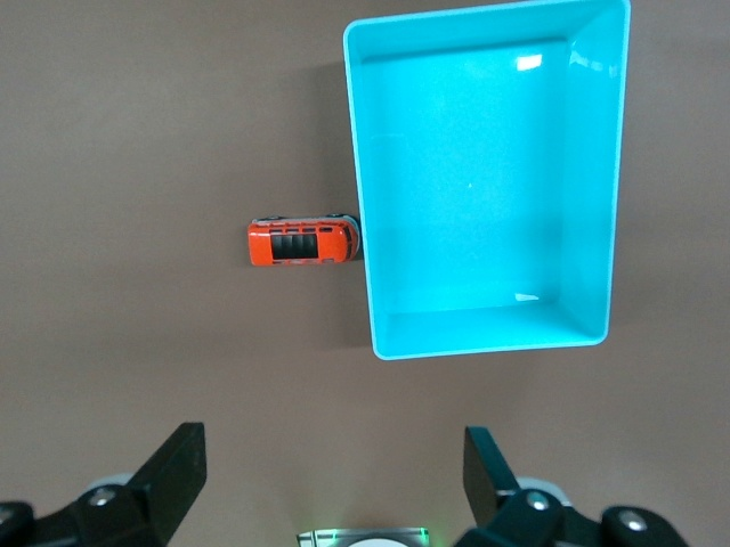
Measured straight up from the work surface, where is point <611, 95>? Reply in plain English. It's 102 mm up.
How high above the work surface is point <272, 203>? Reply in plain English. Its height is 0 mm.
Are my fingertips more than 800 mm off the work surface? No
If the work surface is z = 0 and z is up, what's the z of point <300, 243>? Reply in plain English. It's 54 mm up.
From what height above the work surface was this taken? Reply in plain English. It's 519 mm up.
